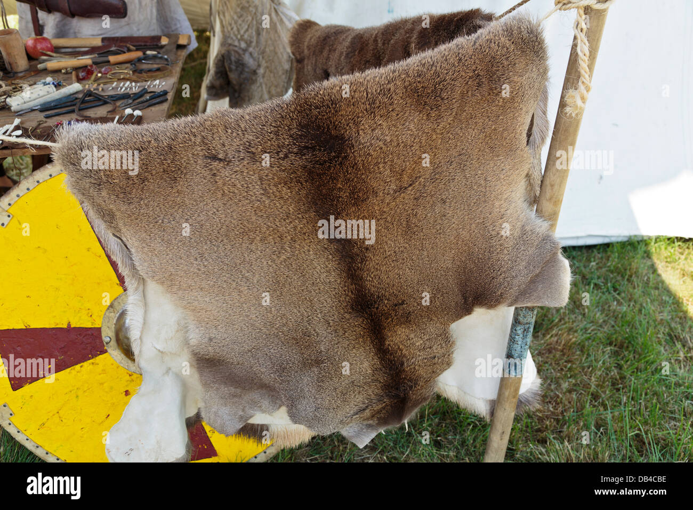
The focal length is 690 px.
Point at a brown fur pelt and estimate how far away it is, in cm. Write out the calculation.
Pixel: (344, 179)
Edge pixels: (129, 293), (534, 161)
Size in pixels = sqrt((534 - 129)^2 + (293 - 161)^2) = 426 px
True size: about 79.1 cm
Distance = focal length * true size / size in pixels = 690 * 79.1 / 426 = 128.1 cm
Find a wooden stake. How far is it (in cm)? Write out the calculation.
Pixel: (546, 212)
Edge pixels: (491, 461), (595, 10)
Size in pixels = sqrt((595 - 491)^2 + (461 - 10)^2) = 463 px
True size: about 96.1 cm
Distance = focal length * true size / size in pixels = 690 * 96.1 / 463 = 143.2 cm
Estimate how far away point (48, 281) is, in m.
1.657
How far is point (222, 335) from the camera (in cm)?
132.8
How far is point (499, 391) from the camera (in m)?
1.605
